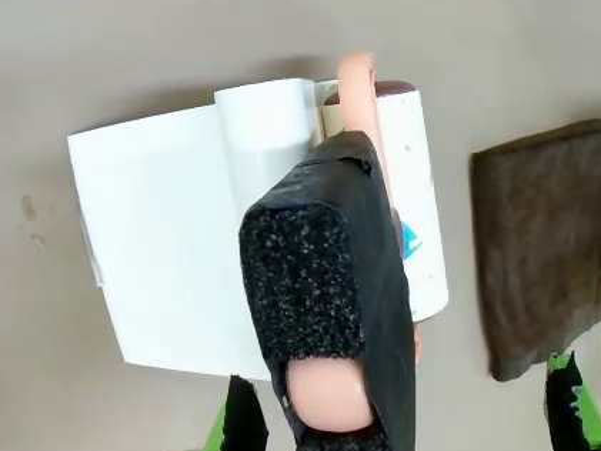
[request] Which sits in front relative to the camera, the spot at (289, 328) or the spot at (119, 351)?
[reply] The spot at (289, 328)
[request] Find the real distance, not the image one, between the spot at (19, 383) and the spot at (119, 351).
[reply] 5.0cm
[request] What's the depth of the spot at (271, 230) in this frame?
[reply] 8.4cm
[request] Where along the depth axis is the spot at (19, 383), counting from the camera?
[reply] 20.2cm
